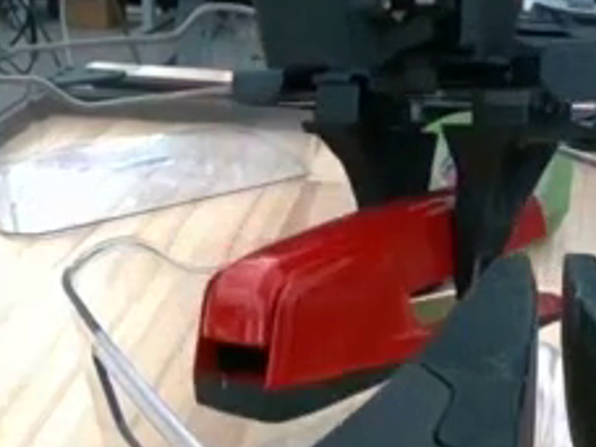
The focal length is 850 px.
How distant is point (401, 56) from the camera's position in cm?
30.0

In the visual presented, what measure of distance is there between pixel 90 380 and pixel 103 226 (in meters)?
0.174

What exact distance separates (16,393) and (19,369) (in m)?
0.020

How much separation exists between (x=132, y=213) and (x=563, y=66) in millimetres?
395

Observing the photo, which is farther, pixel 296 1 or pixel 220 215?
pixel 220 215

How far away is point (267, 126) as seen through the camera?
0.647 m

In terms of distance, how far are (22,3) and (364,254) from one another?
2.062 m

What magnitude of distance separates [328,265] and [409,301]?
41 millimetres

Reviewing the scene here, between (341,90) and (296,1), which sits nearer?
(296,1)

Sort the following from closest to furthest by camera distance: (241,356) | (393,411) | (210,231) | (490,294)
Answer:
(393,411) → (490,294) → (241,356) → (210,231)

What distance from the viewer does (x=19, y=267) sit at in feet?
1.769

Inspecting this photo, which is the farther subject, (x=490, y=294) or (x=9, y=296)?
(x=9, y=296)

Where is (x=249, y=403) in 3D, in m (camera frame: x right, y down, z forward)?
(-0.012, 0.052, 0.257)

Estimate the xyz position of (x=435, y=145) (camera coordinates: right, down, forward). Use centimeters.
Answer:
(5.8, -3.3, 35.2)

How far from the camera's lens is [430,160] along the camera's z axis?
1.157ft

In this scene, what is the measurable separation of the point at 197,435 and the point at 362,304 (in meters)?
0.148

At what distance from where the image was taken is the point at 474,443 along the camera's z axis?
61 mm

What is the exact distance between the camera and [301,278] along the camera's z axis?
0.261 meters

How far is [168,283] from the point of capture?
0.519 metres

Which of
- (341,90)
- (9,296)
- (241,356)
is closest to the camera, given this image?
(241,356)

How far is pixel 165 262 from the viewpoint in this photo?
543mm

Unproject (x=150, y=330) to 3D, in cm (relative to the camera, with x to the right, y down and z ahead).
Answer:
(-7.3, 5.5, 47.1)

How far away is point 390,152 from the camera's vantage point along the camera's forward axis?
13.28 inches
